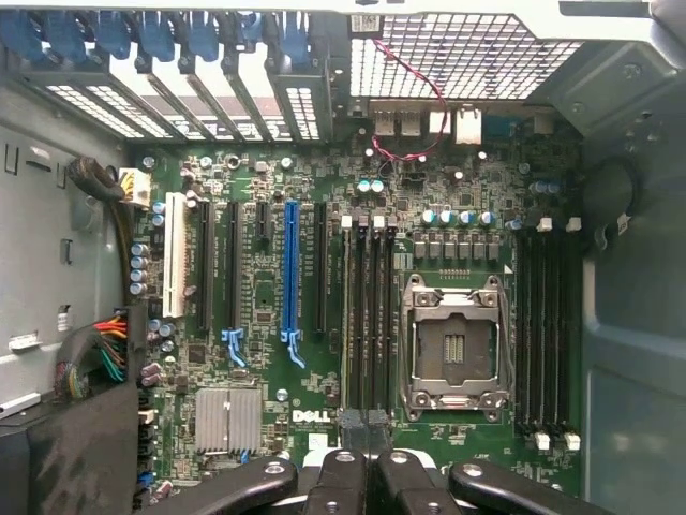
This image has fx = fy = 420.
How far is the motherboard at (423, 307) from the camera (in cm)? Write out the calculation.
True size ≈ 30.6 cm
Edges: (149, 309), (579, 306)
Size in pixels = √((579 − 149)² + (309 − 306)²) = 430 px
Distance = focal length × true size / size in pixels = 420 × 30.6 / 430 = 29.9 cm
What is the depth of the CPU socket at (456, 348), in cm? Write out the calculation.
True size ≈ 8.4 cm
Edges: (456, 289), (456, 409)
Size in pixels = 409 − 289 = 120 px
Distance = focal length × true size / size in pixels = 420 × 8.4 / 120 = 29.4 cm
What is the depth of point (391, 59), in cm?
21.9
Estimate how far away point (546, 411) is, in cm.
29.4
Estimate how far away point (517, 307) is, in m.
0.30
